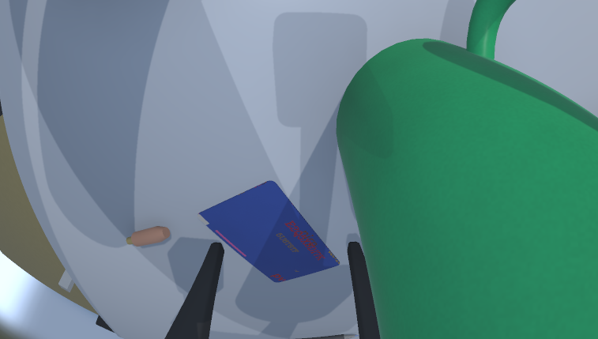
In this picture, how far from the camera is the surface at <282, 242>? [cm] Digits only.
14.7
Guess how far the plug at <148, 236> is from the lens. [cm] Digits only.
13.5
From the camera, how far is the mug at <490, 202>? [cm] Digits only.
2.6
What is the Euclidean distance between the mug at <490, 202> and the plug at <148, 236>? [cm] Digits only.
16.6
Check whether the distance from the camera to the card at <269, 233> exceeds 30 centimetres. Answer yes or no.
No.
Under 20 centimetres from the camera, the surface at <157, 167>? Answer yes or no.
Yes.
